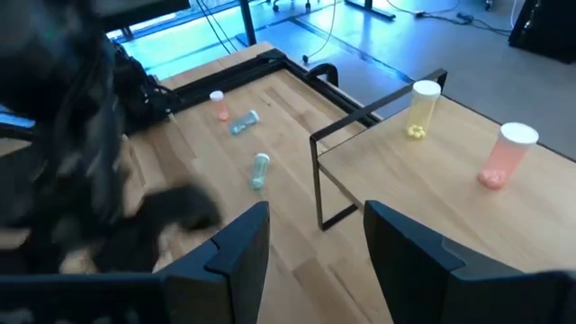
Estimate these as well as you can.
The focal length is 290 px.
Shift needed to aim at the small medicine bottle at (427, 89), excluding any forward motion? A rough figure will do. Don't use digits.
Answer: Right by twelve centimetres; up by two centimetres
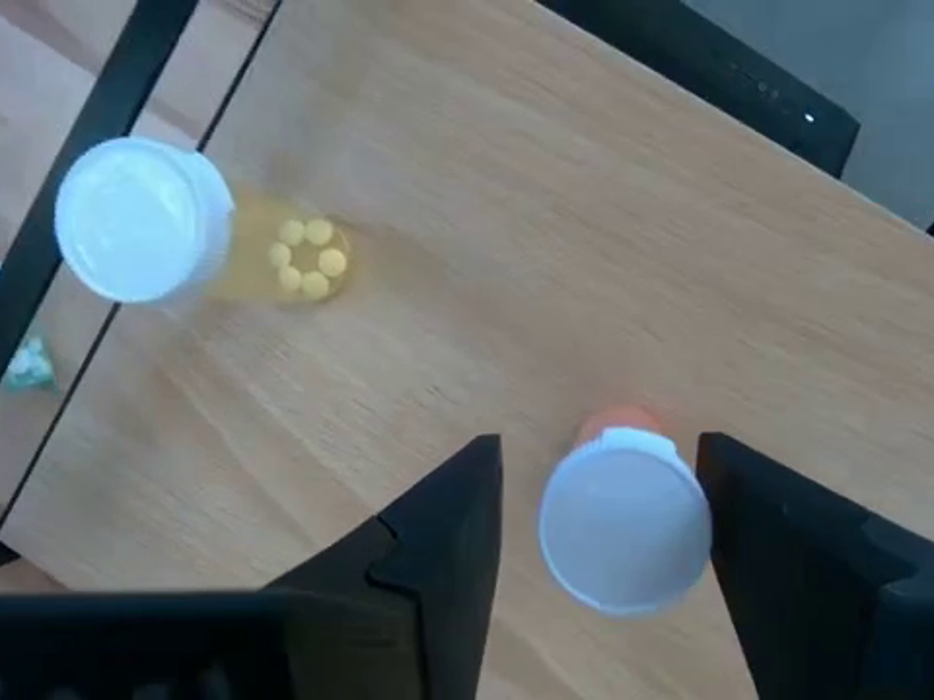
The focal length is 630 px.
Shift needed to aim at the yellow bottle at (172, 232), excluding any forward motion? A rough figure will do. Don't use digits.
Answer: Left by seven centimetres; up by four centimetres
